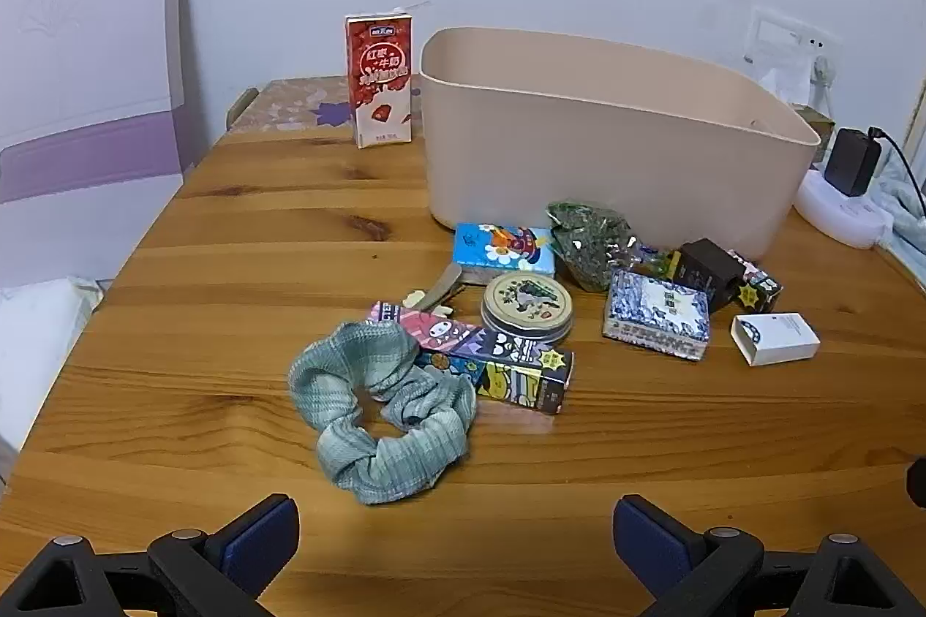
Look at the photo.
Q: With x increasing to the right across the image, is the x-coordinate of the scrunchie less than that of the black adapter?
A: yes
Q: Packing a shelf left to right in the order shown in the photo, does the black adapter go in after or before the scrunchie?
A: after
Q: If paint floods the photo upward from the bottom, does the scrunchie stay clear of it longer than the black adapter?
A: no
